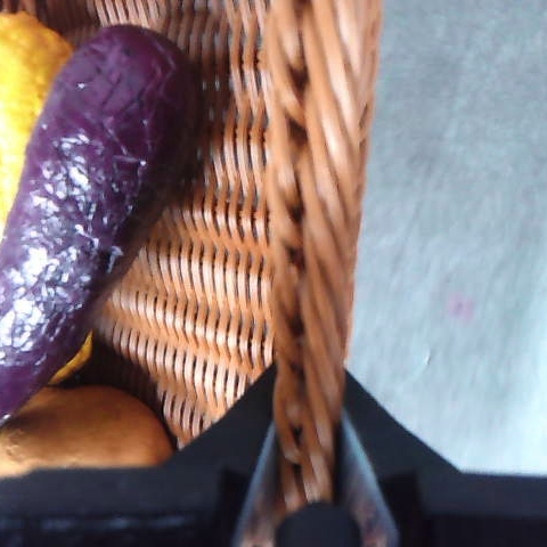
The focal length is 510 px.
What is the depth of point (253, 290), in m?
0.158
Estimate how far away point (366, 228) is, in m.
0.217
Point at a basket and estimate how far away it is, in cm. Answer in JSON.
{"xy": [238, 285], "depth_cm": 16.0}
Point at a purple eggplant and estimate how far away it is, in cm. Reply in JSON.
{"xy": [112, 147], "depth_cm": 12.9}
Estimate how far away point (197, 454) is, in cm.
8.3
